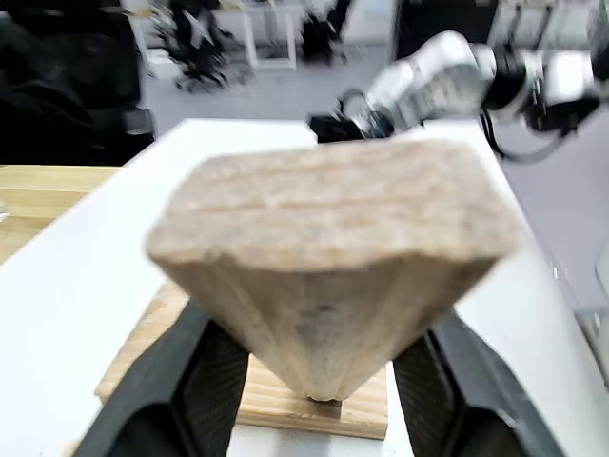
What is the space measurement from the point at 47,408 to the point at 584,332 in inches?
18.82

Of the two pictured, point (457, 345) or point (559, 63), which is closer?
point (457, 345)

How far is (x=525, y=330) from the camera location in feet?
0.885

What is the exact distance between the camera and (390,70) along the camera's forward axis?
34.6 cm

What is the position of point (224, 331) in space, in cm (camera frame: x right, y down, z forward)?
(-2.0, 1.9, 6.7)

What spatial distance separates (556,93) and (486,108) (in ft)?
0.219

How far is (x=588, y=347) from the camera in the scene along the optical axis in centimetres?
25.7

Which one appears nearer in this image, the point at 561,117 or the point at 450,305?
the point at 450,305

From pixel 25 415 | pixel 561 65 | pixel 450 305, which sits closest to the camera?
pixel 450 305

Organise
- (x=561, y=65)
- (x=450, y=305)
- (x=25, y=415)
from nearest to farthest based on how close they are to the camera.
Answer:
(x=450, y=305)
(x=25, y=415)
(x=561, y=65)

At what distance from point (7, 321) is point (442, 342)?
16.45 inches

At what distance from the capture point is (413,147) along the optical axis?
0.173 ft

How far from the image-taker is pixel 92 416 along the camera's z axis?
0.228 meters

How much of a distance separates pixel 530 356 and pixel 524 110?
278mm

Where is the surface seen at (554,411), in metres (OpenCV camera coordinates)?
(0.188, 0.126, 0.221)

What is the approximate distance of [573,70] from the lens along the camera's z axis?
0.305 meters

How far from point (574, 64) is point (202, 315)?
17.56 inches

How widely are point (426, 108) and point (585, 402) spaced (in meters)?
0.317

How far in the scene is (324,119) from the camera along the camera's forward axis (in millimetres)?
338

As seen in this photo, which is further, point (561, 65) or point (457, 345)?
point (561, 65)

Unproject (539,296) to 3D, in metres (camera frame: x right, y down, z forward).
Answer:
(0.233, 0.048, 0.296)

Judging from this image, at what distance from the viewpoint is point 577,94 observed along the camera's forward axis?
30.4cm

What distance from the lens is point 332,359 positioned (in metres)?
0.072
